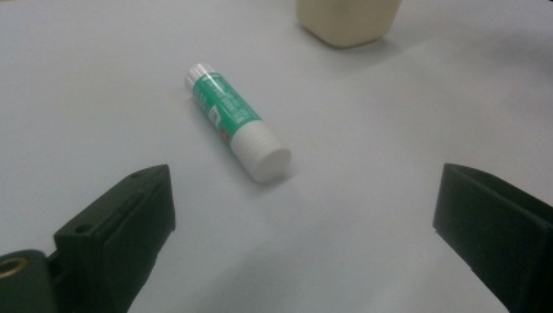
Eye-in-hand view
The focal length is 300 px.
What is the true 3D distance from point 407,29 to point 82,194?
13.8 inches
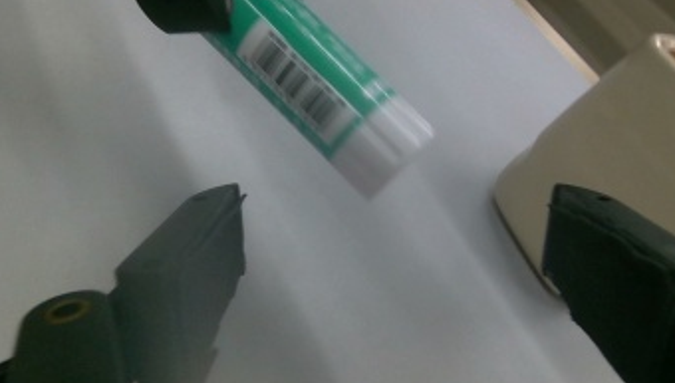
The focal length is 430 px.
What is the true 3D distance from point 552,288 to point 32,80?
9.8 inches
